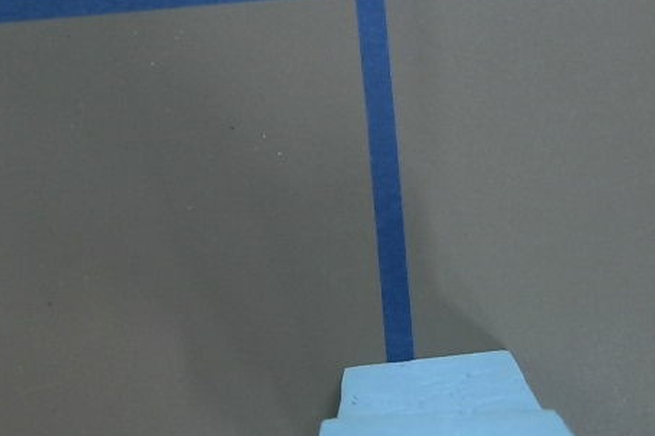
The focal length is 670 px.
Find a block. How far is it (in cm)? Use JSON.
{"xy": [482, 382], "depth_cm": 21.4}
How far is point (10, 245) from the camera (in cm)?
23.4
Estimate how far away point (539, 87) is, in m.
0.24
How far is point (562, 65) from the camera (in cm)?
23.5
